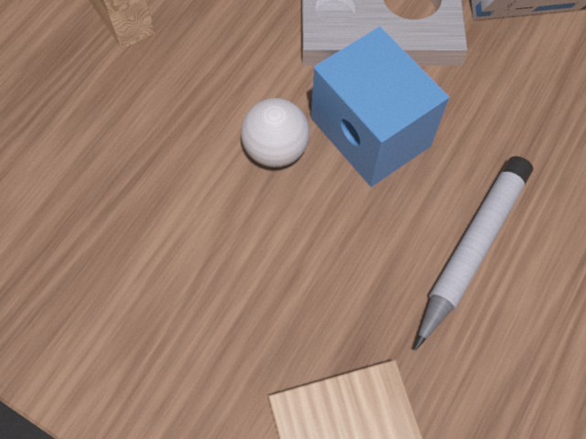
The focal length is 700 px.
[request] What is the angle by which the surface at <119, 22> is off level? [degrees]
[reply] 90
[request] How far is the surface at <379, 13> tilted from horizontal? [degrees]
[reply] 0
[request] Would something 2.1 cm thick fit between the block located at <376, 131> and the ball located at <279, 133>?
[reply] no
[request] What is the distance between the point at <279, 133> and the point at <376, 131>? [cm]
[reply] 5.9
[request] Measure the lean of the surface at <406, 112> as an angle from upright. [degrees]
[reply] 90
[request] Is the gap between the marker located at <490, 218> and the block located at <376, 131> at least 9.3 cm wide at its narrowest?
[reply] no
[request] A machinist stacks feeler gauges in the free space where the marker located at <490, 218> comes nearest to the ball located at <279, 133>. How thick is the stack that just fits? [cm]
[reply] 11.0
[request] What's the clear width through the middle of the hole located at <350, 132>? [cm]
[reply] 1.9
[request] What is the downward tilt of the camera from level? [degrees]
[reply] 66
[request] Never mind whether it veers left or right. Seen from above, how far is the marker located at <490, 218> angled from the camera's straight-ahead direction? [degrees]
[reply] 32
